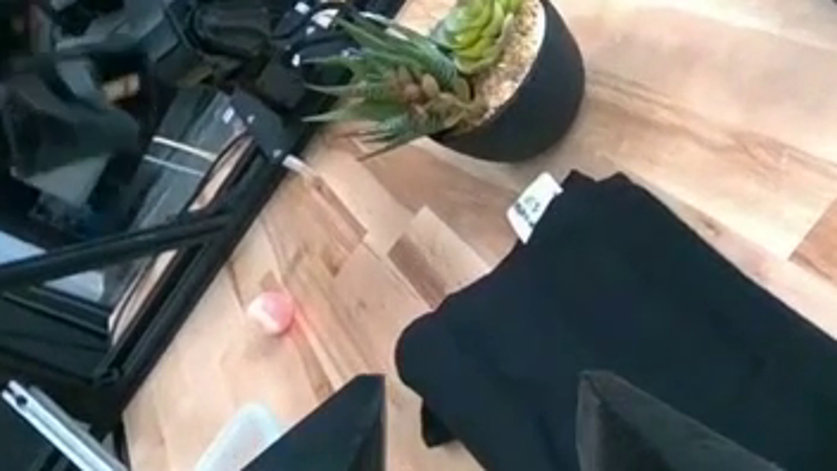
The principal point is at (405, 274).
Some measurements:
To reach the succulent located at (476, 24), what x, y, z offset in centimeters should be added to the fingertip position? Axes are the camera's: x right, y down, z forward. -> (2.1, -15.6, 32.0)
